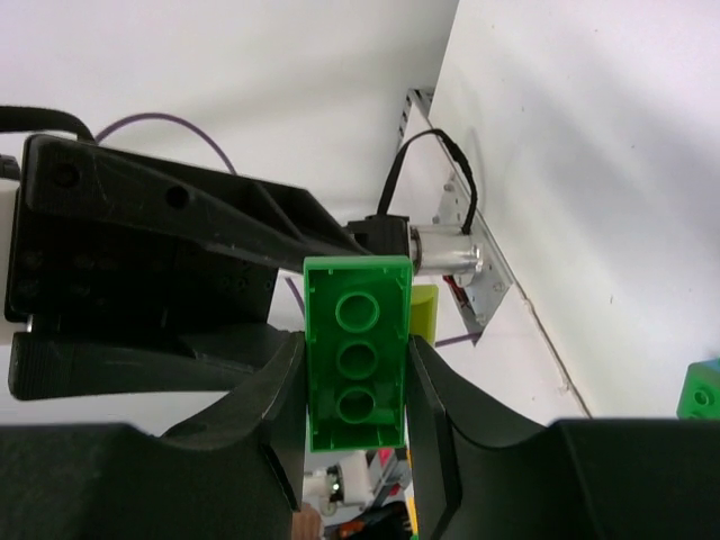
depth difference (point (x=689, y=340) farther than point (x=386, y=282))	6.2 inches
the dark green brick seen at (x=358, y=354) or point (x=311, y=182) farther away	point (x=311, y=182)
depth at point (x=246, y=397)	3.5 inches
Euclidean point (x=457, y=492)–the dark green brick seen at (x=358, y=354)	2.7 inches
foreground pick, point (x=135, y=345) vs point (x=600, y=306)	point (x=135, y=345)
spatial distance point (x=311, y=182) to point (x=135, y=345)	29.7 inches
